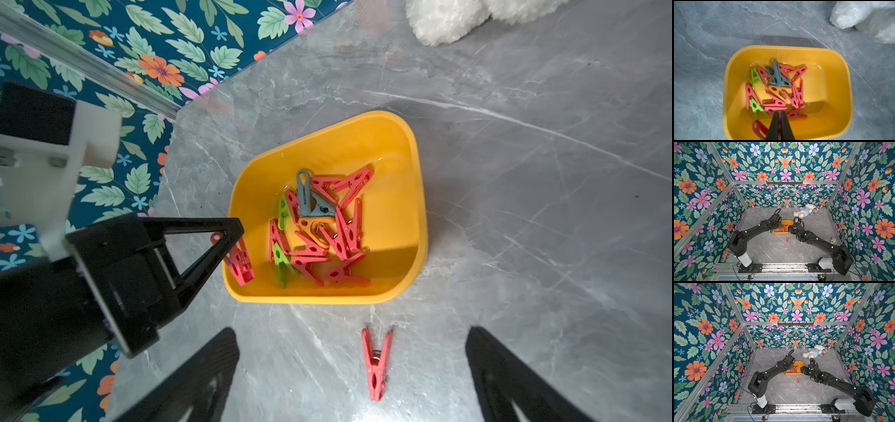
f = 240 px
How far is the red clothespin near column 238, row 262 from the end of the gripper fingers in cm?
17

